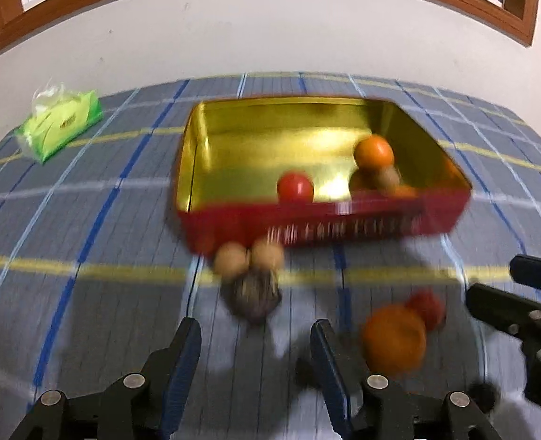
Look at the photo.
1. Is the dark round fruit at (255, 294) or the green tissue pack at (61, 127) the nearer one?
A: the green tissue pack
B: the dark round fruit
B
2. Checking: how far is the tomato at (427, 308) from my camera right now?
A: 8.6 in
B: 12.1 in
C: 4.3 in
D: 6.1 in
D
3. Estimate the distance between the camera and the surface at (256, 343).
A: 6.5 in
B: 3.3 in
A
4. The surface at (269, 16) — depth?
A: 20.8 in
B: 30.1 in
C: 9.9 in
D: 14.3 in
A
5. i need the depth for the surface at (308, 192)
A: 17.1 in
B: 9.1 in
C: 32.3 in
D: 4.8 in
B
